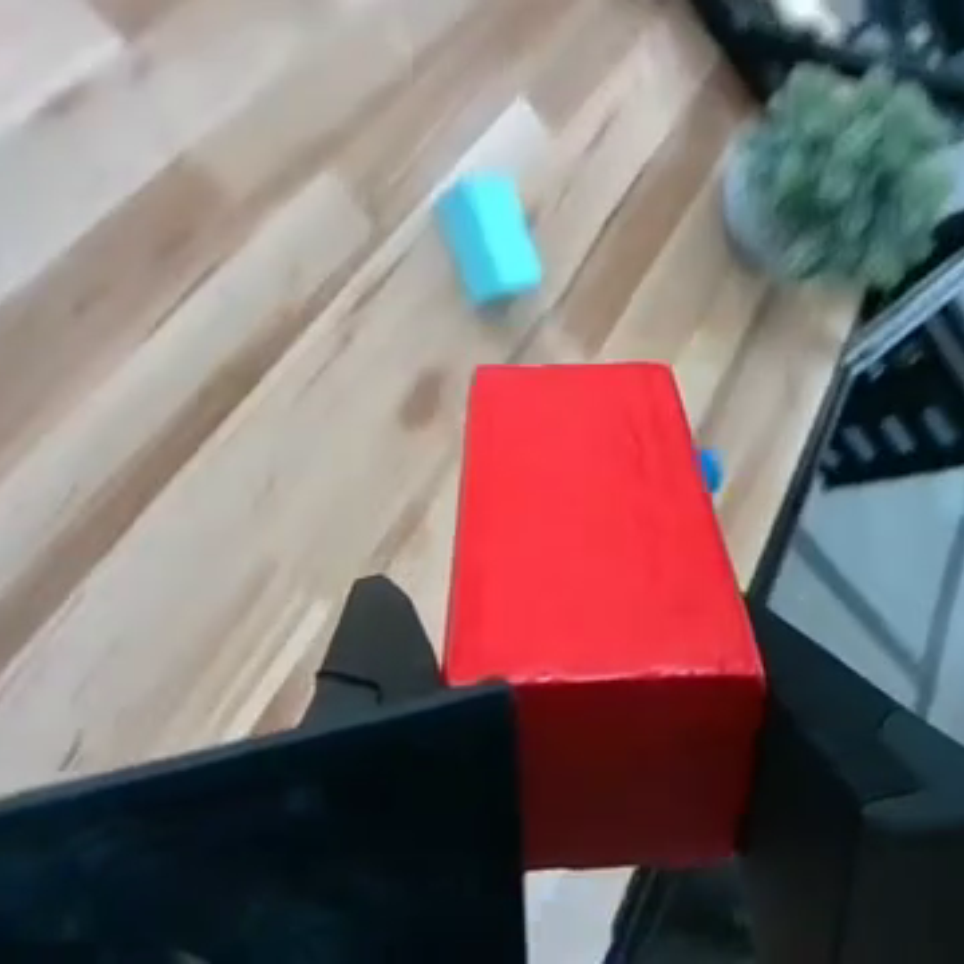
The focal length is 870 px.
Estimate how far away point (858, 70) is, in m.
0.62
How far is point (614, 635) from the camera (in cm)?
8.2
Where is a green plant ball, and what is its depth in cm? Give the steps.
Position in the image: (839, 167)
Edge pixels: (748, 165), (950, 192)
Apparent size = sqrt((950 - 748)^2 + (192 - 165)^2) = 204 px
Physical size: about 13.2 cm
Distance = focal length * physical size / apparent size = 870 * 13.2 / 204 = 56.3 cm
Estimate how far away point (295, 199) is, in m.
0.41
